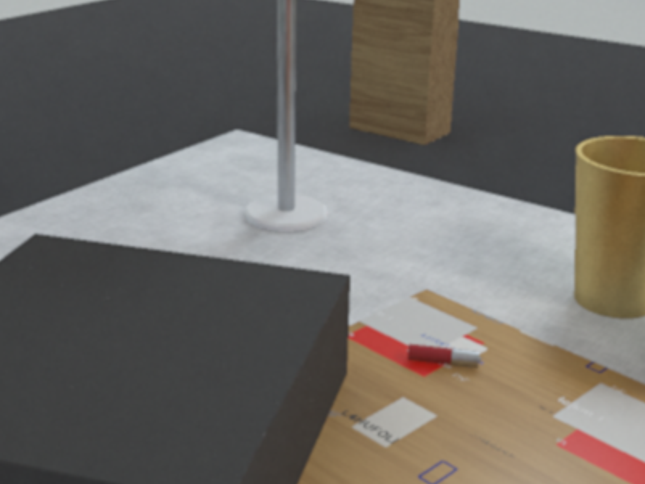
closer one? the cup at column 628, row 221 / the box at column 89, row 425 The box.
Tell me if the battery at column 444, row 356 is farther away than the spot at pixel column 327, row 256. Nope.
Who's closer to the camera, the spot at pixel column 84, row 462 or the spot at pixel column 110, row 230? The spot at pixel column 84, row 462.
The spot at pixel column 308, row 367 — depth? Around 48.5cm.
From where this photo was taken, how far away is the spot at pixel column 295, row 324? Around 50.9cm.
Not the pixel distance, the real one: how far is the cup at column 628, row 221 from the battery at column 444, row 356? Around 15.1cm.
The spot at pixel column 105, row 275: more than 100cm from the lens or not? Nope.
what is distance of the spot at pixel column 504, row 433 to the camera Around 54.2cm.
